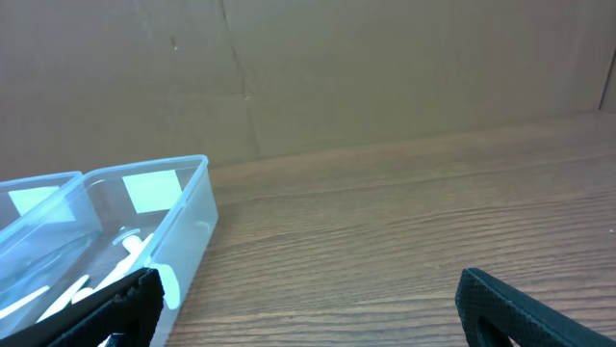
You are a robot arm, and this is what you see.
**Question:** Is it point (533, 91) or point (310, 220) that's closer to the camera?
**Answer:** Point (310, 220).

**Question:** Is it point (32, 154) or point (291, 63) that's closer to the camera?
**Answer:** Point (291, 63).

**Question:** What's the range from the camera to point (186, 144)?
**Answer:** 63.1 cm, roughly.

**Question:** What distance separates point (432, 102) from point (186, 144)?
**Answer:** My estimate is 48.9 cm.

